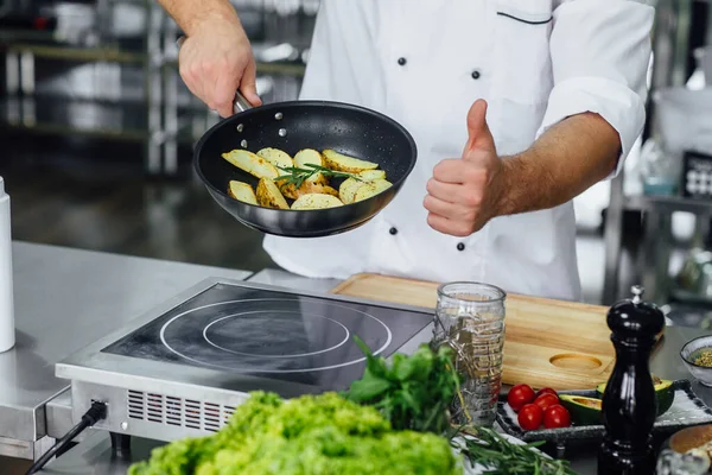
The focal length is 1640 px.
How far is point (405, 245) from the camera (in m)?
2.285
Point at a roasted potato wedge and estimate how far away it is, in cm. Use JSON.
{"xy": [305, 189], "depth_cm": 186.9}
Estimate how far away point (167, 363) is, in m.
1.671
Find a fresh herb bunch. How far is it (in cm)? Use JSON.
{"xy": [408, 388], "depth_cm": 148.3}
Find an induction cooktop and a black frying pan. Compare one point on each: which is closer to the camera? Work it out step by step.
Induction cooktop: pixel (230, 354), depth ≈ 170.5 cm
Black frying pan: pixel (297, 138), depth ≈ 199.6 cm
Depths: 170.5 < 199.6
Closer to the camera: induction cooktop
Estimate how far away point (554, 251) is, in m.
2.278
